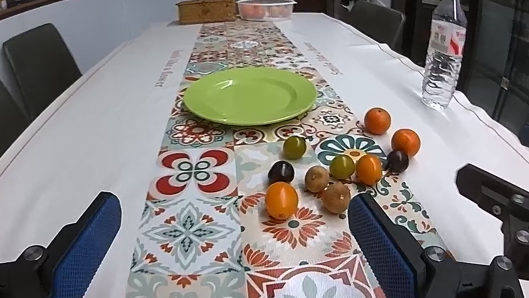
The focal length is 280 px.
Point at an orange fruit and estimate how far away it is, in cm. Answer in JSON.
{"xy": [282, 197], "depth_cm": 24.3}
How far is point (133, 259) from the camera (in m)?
0.213
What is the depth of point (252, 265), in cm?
20.6
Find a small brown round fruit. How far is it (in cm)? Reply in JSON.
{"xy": [317, 176], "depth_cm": 26.7}
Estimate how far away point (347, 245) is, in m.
0.213
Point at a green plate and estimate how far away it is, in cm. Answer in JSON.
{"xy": [236, 96], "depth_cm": 48.0}
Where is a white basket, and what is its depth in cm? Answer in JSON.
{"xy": [254, 9], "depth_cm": 111.2}
